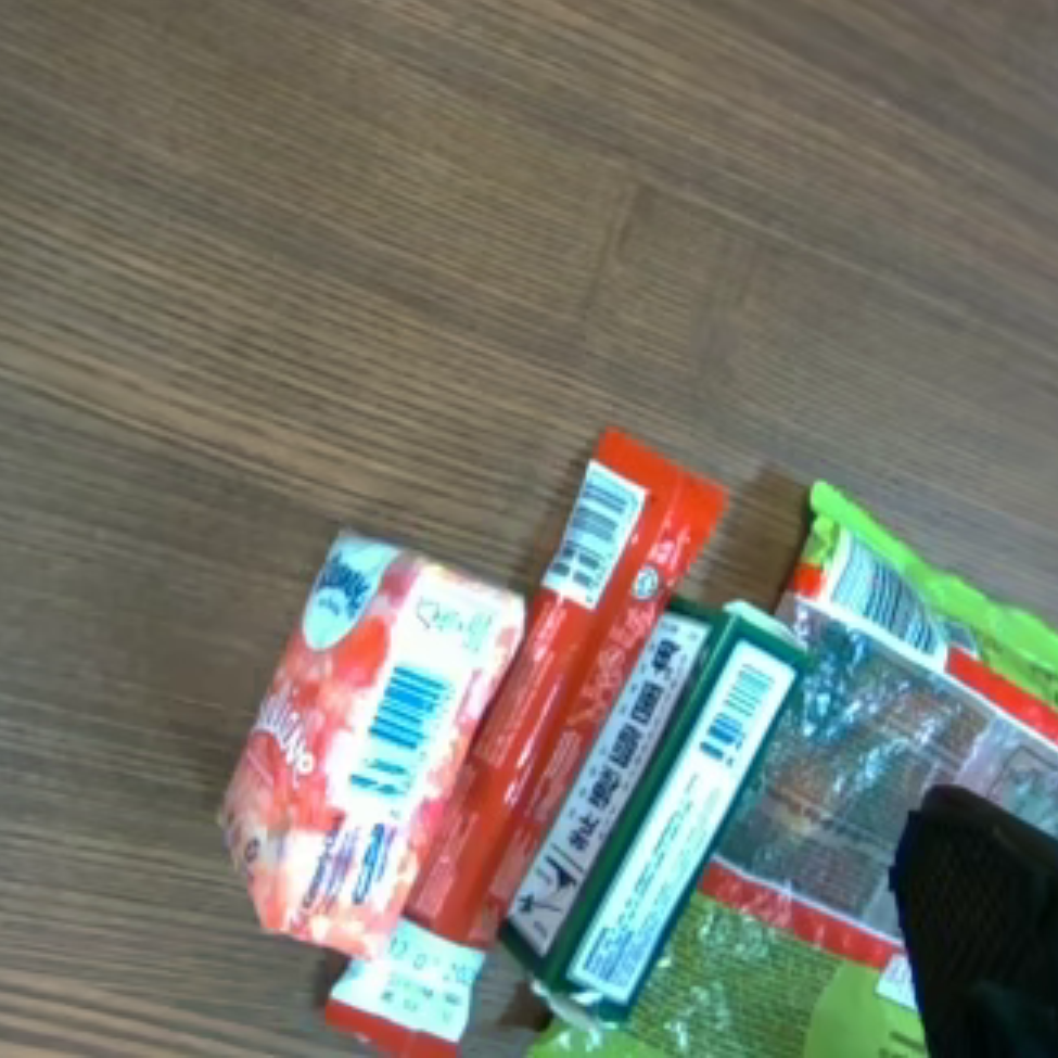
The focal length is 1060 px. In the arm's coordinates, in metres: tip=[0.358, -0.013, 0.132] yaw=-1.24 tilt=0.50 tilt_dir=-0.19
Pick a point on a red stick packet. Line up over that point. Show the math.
Red stick packet: at (649, 506)
Going straight down, the gripper lands at: (202, 605)
Error right in the picture ≈ 0.105 m
Error up in the picture ≈ 0.022 m
Picture right, in the arm's axes = (cos(yaw), sin(yaw)) = (cos(-1.24), sin(-1.24)) = (0.325, -0.946)
Picture up, in the arm's axes = (-sin(yaw), cos(yaw)) = (0.946, 0.325)
Move = error right * picture right + error up * picture up = 0.105 * (0.325, -0.946) + 0.022 * (0.946, 0.325) = (0.055, -0.092) m
Target = tip + move = (0.358, -0.013) + (0.055, -0.092) = (0.413, -0.105) m
Distance to move = sqrt(0.055^2 + (-0.092)^2) = 0.107 m
Lined up before the move (within 0.02 m)? 0.107 >= 0.02, so no
